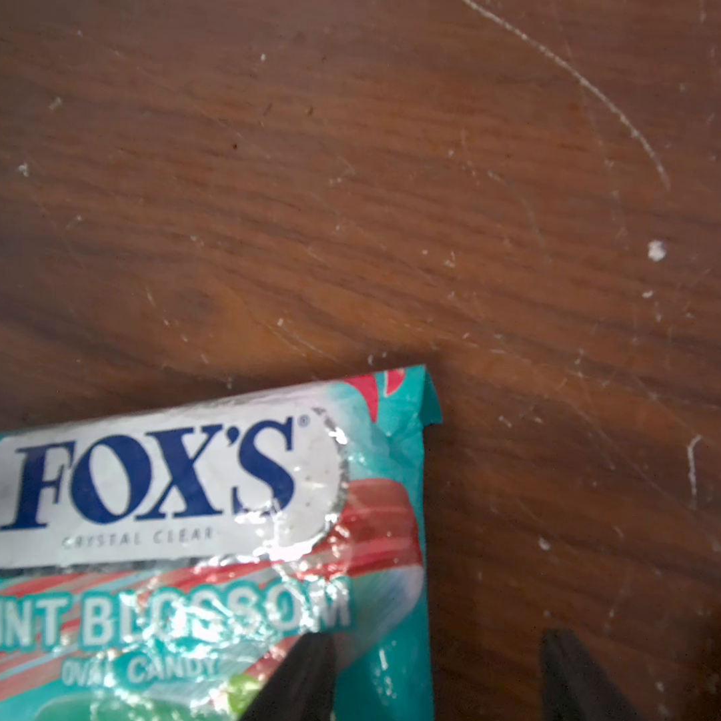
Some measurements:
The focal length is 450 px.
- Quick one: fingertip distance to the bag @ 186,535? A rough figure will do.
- The gap is 59 mm.
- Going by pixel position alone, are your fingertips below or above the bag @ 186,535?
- In the picture, the fingertips are below the bag @ 186,535.
